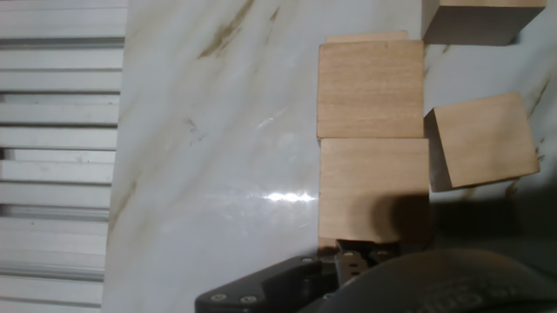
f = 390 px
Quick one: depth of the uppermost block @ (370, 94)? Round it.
19 cm
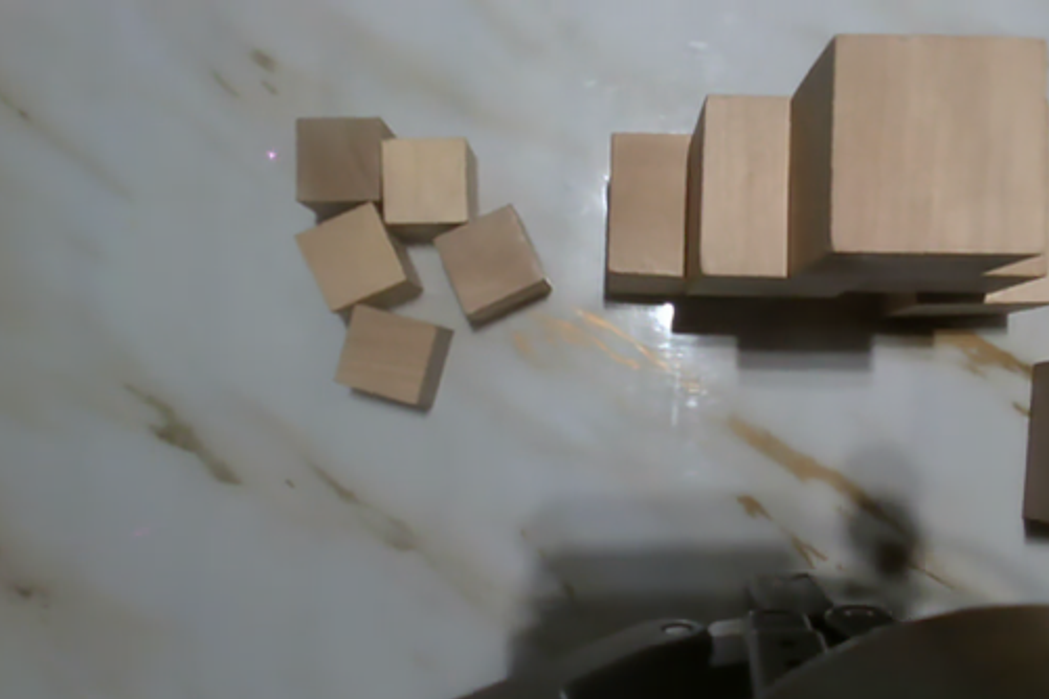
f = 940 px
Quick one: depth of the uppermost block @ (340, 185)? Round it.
33 cm
